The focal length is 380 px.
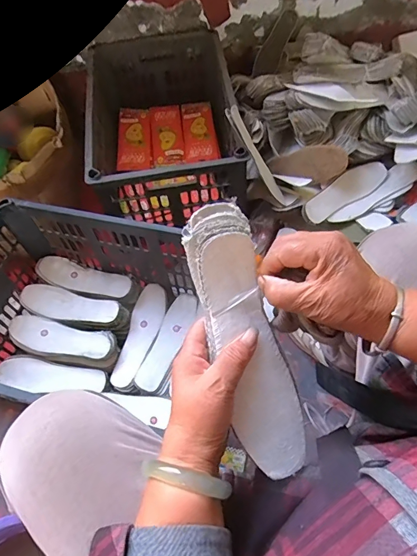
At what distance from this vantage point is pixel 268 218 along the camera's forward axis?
93.2 centimetres

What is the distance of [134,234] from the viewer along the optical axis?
0.737 metres

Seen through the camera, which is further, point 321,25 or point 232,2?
point 321,25

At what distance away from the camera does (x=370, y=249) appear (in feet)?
1.471

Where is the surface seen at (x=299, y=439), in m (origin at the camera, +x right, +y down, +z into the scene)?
(0.083, 0.147, 0.350)

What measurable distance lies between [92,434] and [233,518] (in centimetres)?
15.1

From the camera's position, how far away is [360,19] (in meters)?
1.262

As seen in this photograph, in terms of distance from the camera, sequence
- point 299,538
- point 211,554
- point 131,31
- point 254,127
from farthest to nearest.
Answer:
point 131,31, point 254,127, point 211,554, point 299,538

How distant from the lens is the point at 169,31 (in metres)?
1.067

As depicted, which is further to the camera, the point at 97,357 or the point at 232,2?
the point at 232,2

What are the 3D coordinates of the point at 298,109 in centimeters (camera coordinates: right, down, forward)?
(20.6, -38.6, 88.2)

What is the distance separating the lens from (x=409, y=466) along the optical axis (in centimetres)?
22.3

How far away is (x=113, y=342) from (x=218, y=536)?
56.8 cm

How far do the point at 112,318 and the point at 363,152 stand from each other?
26.28 inches

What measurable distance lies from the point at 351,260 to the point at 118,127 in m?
1.040

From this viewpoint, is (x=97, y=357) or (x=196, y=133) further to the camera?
(x=196, y=133)

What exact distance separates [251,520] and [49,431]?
196 millimetres

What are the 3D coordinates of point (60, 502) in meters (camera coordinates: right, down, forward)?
(-0.121, 0.184, 0.315)

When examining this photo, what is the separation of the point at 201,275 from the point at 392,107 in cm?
73.5

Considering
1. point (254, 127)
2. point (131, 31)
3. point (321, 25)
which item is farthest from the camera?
point (321, 25)

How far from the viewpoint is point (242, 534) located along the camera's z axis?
1.106 ft

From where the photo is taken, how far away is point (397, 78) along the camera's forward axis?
0.871 m

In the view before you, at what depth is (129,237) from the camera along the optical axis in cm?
74.7
